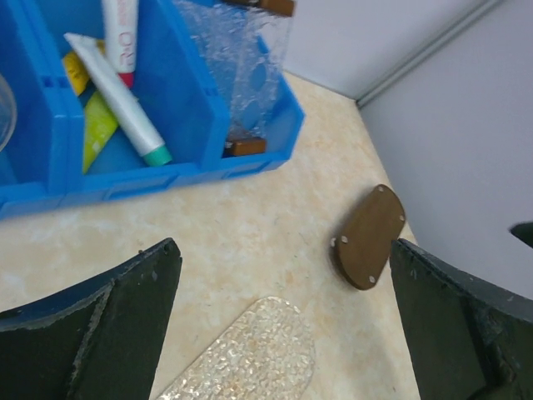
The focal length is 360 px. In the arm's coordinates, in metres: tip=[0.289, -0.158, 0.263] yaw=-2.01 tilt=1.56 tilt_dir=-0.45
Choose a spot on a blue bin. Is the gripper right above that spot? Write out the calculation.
Blue bin: pixel (32, 181)
Where the gripper would land: (97, 369)
Offset right in the picture ≈ -0.105 m
Offset up in the picture ≈ 0.118 m
Picture right, in the arm's axes = (cos(yaw), sin(yaw)) = (cos(-2.01), sin(-2.01)) = (-0.425, -0.905)
Picture up, in the arm's axes = (-sin(yaw), cos(yaw)) = (0.905, -0.425)
Move = offset right * picture right + offset up * picture up = -0.105 * (-0.425, -0.905) + 0.118 * (0.905, -0.425) = (0.151, 0.045) m
Target = tip + move = (0.289, -0.158) + (0.151, 0.045) = (0.440, -0.113) m
Length of the move = sqrt(0.151^2 + 0.045^2) = 0.158 m
Lined up (within 0.02 m)? 0.158 >= 0.02, so no
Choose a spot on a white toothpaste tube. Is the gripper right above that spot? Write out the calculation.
White toothpaste tube: pixel (122, 46)
Where the gripper would land: (97, 369)
Offset right in the picture ≈ -0.096 m (measured in the arm's xy plane; from this camera angle, the point appears right of the landing spot)
Offset up in the picture ≈ 0.311 m
Picture right, in the arm's axes = (cos(yaw), sin(yaw)) = (cos(-2.01), sin(-2.01)) = (-0.425, -0.905)
Picture up, in the arm's axes = (-sin(yaw), cos(yaw)) = (0.905, -0.425)
Move = offset right * picture right + offset up * picture up = -0.096 * (-0.425, -0.905) + 0.311 * (0.905, -0.425) = (0.322, -0.045) m
Target = tip + move = (0.289, -0.158) + (0.322, -0.045) = (0.611, -0.203) m
Length of the move = sqrt(0.322^2 + (-0.045)^2) = 0.325 m
Lined up (within 0.02 m)? 0.325 >= 0.02, so no
